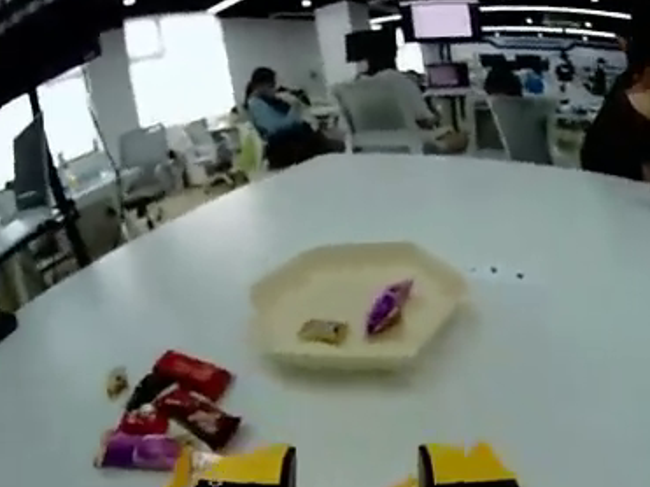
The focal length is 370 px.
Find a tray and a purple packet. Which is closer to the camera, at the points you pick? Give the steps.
Tray: pixel (330, 282), depth ≈ 42.3 cm
Purple packet: pixel (151, 452), depth ≈ 21.9 cm
Depths: 21.9 < 42.3
Closer: purple packet
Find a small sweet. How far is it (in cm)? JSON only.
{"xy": [384, 312], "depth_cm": 33.0}
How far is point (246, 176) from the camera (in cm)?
417.4
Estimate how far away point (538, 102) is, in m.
1.294
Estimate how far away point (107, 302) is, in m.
0.459
